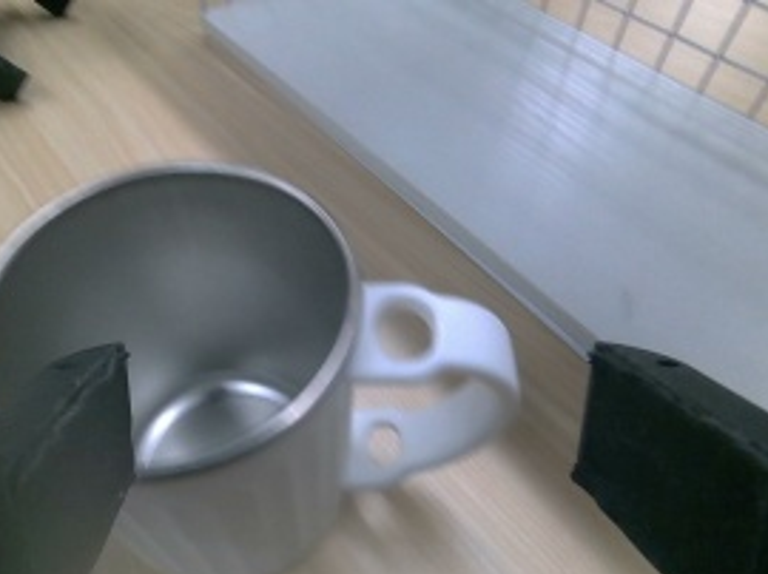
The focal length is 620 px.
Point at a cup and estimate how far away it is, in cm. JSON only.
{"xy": [183, 262], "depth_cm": 18.4}
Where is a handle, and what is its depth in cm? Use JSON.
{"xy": [442, 430], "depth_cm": 18.8}
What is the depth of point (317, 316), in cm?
17.9
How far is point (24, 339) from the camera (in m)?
0.15
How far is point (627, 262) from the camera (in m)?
0.24
